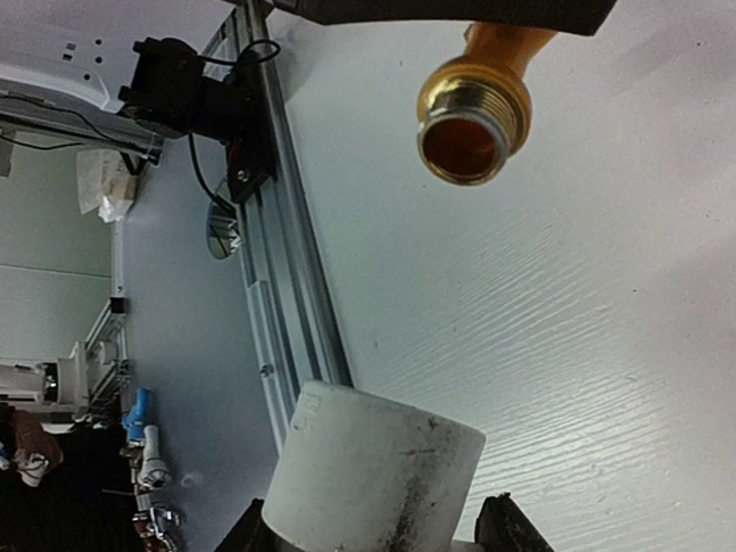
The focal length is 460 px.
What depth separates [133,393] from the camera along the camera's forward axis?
2.222 feet

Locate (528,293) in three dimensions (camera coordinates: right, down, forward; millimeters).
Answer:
(92, 10, 251)

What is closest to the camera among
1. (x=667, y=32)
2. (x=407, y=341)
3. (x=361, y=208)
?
(x=667, y=32)

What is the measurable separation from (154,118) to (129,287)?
0.44m

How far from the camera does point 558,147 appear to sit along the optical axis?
24.6 cm

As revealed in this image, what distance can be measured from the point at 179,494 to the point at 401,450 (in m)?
0.58

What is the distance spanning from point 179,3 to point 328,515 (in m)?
0.64

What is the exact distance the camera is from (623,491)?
0.637ft

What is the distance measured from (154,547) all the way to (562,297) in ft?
2.11

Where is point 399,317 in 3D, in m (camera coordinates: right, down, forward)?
(0.022, 0.029, 0.317)

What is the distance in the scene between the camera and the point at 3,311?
1430 millimetres

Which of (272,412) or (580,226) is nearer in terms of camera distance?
(580,226)

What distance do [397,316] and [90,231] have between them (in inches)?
62.76

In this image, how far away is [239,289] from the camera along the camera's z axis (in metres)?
0.46

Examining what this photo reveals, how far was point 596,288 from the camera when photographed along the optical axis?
8.78 inches

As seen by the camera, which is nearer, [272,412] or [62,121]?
[272,412]

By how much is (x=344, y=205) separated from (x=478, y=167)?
0.28 m

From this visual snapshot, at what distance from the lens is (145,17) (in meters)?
0.50

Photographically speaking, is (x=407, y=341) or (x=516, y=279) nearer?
(x=516, y=279)

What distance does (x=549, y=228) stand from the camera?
9.69 inches

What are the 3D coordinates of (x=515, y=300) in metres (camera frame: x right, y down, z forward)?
(0.086, 0.014, 0.257)

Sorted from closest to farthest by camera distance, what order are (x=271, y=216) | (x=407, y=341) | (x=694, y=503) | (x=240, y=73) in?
(x=694, y=503), (x=407, y=341), (x=271, y=216), (x=240, y=73)

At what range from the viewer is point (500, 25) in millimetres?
107
